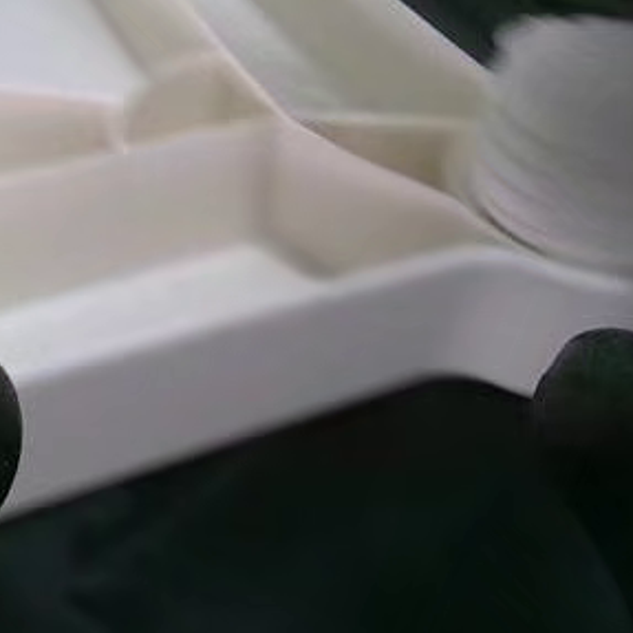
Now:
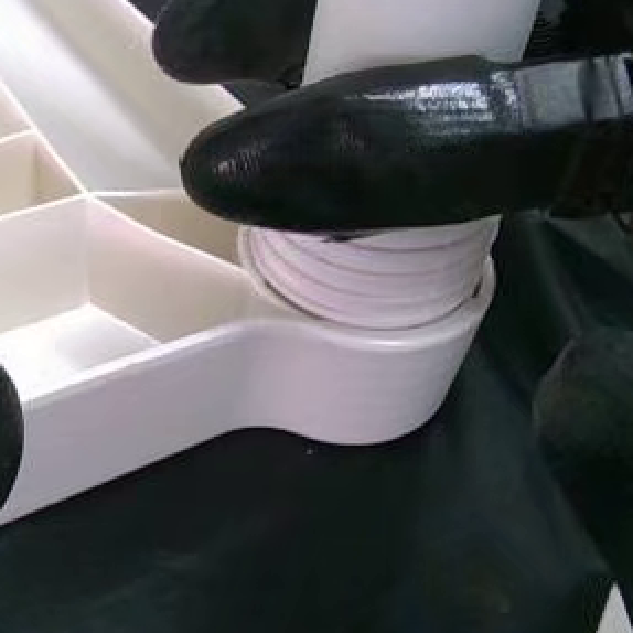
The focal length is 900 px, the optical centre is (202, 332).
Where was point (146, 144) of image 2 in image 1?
[323, 76]
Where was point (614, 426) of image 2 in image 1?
on the gripper
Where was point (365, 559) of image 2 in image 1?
[579, 517]
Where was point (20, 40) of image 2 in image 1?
out of view
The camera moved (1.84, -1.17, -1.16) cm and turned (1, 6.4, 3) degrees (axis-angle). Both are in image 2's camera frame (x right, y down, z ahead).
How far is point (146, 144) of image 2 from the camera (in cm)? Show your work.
Match in image 1: (323, 76)
Lens distortion: small
Without the rotation = (323, 76) rotated by (-1, -6.4, -3) degrees = (209, 92)
Parallax in x = 209 − 146 = 63 px
Pixels from centre = 209 − 202 = 7 px
Depth = (focal length × move right − pixels from centre × move ahead) / parallax = (900 × 1.84 − 7 × (-1.16)) / 63 = (1656 − (-8.12)) / 63 = 1664.12 / 63 = 26.4 cm
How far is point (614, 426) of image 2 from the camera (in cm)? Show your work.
Match in image 1: it moves with the camera, so can't triangulate
Depth ≈ 8.5 cm
